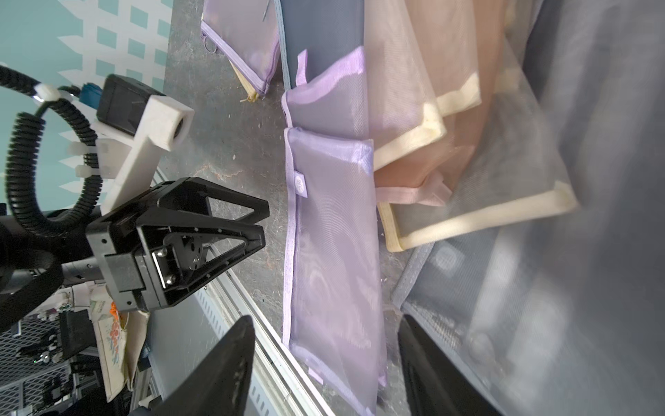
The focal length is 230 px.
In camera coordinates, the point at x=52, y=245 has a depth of 167 millimeters.
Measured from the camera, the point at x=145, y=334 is 632 millimeters away.
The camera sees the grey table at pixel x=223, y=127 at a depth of 370 millimeters.
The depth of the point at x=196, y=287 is 173 millimeters.
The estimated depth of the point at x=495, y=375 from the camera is 126 millimeters.
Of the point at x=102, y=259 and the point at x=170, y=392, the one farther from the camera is the point at x=170, y=392.
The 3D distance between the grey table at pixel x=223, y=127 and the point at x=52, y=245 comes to 249 millimeters.
